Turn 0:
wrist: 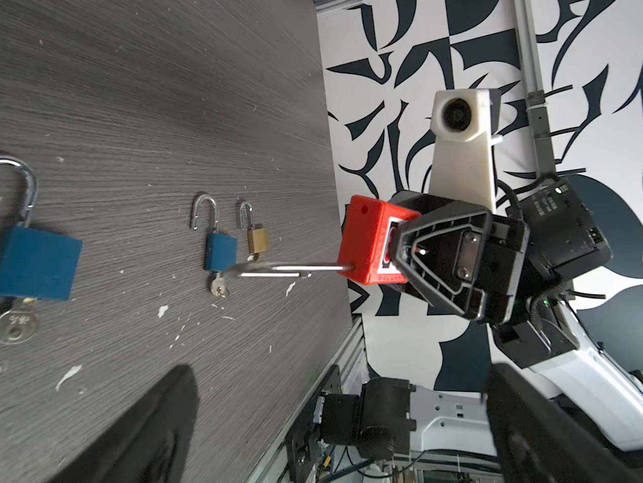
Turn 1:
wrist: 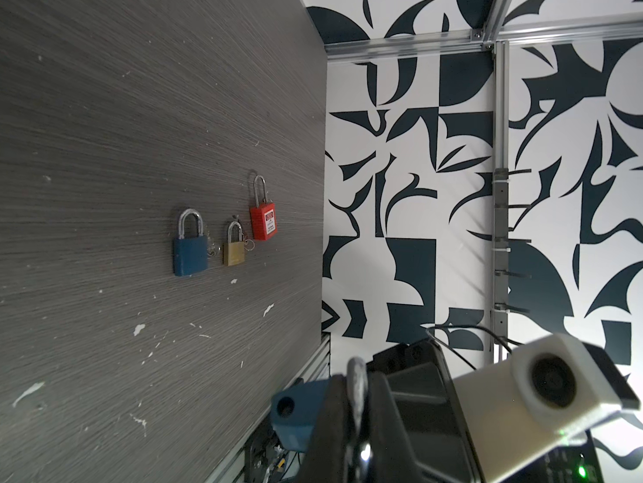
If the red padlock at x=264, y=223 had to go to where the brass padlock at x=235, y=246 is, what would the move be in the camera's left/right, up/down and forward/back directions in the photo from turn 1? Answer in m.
0.023 metres to the left, then 0.029 metres down, then 0.048 metres back
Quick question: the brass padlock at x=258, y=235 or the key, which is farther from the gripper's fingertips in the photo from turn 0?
the brass padlock
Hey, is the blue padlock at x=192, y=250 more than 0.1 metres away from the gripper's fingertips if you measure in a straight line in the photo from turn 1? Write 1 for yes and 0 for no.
1
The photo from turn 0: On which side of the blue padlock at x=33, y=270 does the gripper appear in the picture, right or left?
right
